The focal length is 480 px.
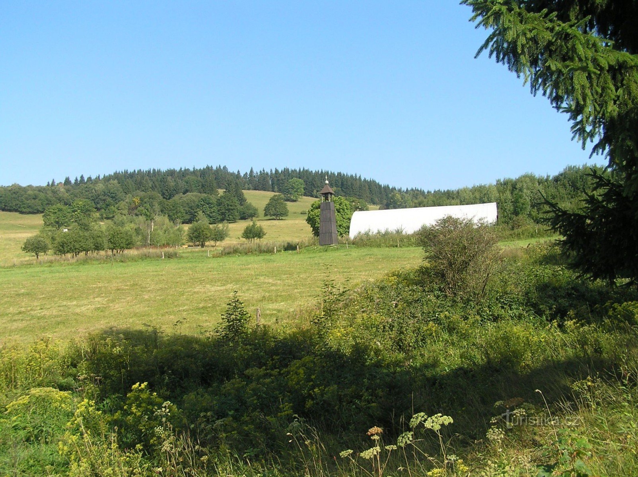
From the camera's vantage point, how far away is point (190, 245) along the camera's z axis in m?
70.1

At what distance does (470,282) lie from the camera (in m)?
11.2

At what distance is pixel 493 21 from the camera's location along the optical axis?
15.0 ft

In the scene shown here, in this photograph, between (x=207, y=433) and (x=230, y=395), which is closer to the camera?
(x=207, y=433)

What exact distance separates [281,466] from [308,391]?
208 cm

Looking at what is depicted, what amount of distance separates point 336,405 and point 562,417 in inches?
114

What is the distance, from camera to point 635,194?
460 centimetres

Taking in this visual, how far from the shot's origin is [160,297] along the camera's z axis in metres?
22.4

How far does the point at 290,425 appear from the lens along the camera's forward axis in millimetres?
5004

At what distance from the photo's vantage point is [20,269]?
44062 millimetres

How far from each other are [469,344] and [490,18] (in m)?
5.59

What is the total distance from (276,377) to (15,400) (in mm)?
3613

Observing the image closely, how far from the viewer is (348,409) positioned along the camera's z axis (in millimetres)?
5844

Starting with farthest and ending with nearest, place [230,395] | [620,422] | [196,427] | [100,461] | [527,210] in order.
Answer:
[527,210]
[230,395]
[196,427]
[100,461]
[620,422]

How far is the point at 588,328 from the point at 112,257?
47.6 m

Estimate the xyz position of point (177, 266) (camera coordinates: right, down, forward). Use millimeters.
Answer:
(-11854, 2357, 39969)

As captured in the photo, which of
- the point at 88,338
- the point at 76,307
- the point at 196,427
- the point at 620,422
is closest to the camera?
the point at 620,422

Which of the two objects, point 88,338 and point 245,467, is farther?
point 88,338

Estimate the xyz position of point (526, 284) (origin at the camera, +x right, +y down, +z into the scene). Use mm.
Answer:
(4846, 1081, 11086)

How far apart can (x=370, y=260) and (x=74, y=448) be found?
101ft

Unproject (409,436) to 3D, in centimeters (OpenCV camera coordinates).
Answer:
(67, 147, 353)

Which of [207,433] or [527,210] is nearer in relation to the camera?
[207,433]

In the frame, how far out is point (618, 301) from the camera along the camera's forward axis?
30.3 ft
